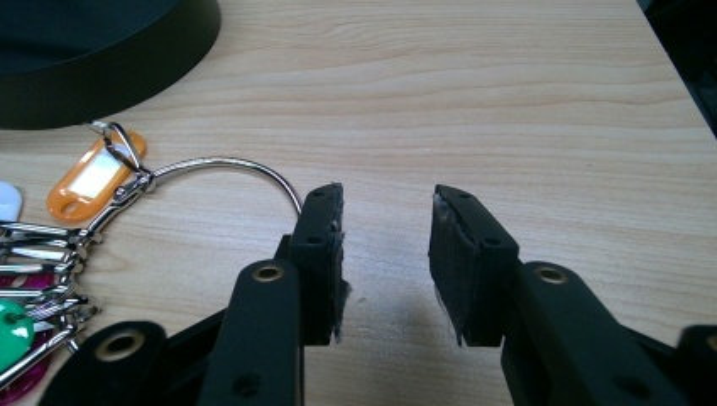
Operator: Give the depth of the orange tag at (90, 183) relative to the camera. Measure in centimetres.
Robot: Approx. 15.0 cm
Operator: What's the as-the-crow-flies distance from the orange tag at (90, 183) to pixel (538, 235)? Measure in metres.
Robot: Approx. 0.178 m
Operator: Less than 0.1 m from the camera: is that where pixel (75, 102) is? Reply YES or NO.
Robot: NO
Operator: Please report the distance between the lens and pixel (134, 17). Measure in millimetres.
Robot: Approx. 221 mm
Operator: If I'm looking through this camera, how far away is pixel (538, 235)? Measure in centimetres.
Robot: Approx. 13.4 cm
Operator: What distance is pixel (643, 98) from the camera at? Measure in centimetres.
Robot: Approx. 17.2 cm
